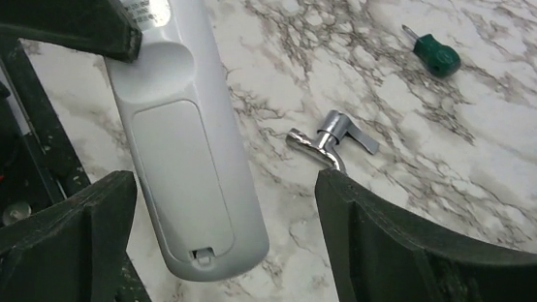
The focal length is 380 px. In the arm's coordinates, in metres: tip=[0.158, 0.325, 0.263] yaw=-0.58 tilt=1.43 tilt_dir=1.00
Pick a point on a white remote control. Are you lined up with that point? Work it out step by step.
White remote control: at (173, 98)
Spot straight below the gripper: (225, 179)
Gap right in the picture ≈ -0.018 m
Gap up in the picture ≈ 0.022 m
Picture right, in the arm's axes = (cos(yaw), sin(yaw)) = (cos(-0.58), sin(-0.58)) = (0.836, -0.548)
Picture up, in the arm's axes = (-sin(yaw), cos(yaw)) = (0.548, 0.836)
Move = gap right * picture right + gap up * picture up = -0.018 * (0.836, -0.548) + 0.022 * (0.548, 0.836) = (-0.003, 0.028) m
Goal = tip + move = (0.158, 0.325) + (-0.003, 0.028) = (0.155, 0.353) m
Distance to move = sqrt((-0.003)^2 + 0.028^2) = 0.028 m
Lined up (within 0.02 m)? 0.028 >= 0.02, so no
